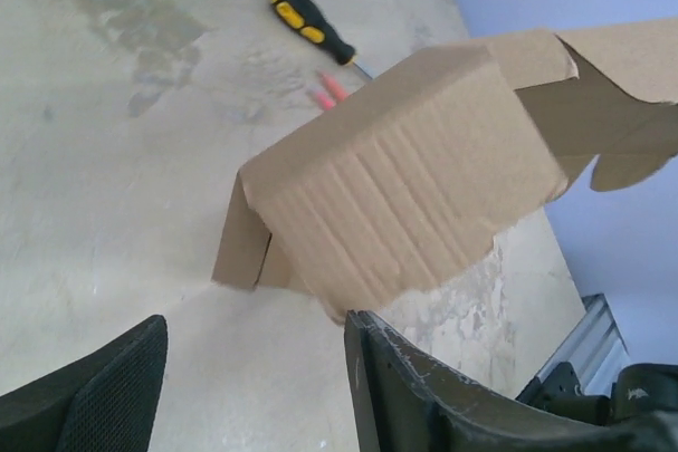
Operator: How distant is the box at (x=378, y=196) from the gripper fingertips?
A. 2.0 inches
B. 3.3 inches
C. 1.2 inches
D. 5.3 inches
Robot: A
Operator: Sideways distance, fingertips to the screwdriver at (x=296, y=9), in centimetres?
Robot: 1.6 centimetres to the right.
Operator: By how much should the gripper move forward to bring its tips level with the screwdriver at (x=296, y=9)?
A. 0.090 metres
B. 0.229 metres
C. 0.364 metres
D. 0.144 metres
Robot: C
